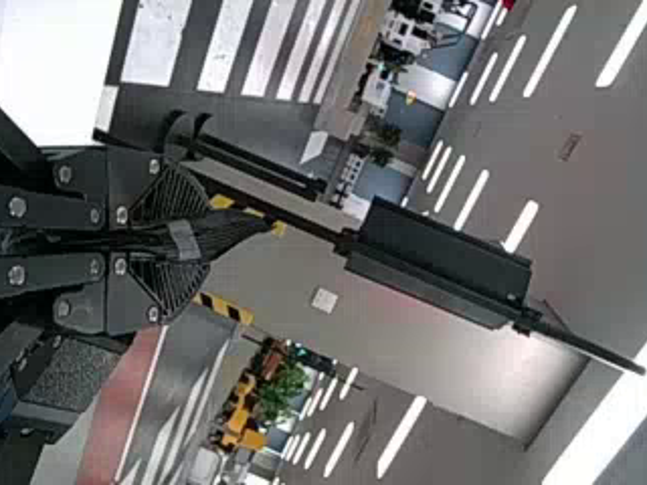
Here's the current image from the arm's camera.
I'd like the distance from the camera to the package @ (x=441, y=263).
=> 166 cm
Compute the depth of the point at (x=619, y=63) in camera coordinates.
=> 344 cm
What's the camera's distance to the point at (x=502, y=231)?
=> 450 cm
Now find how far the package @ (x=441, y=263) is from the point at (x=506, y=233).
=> 309 cm
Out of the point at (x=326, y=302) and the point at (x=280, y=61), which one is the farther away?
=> the point at (x=280, y=61)
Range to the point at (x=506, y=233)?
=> 440 cm
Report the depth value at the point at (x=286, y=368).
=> 811 cm
